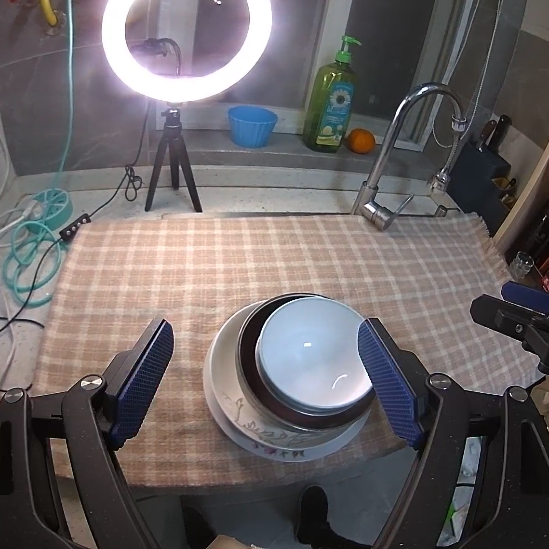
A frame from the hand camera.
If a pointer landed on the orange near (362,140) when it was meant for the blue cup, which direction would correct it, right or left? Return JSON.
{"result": "left"}
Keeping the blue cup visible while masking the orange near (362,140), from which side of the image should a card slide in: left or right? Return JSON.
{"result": "right"}
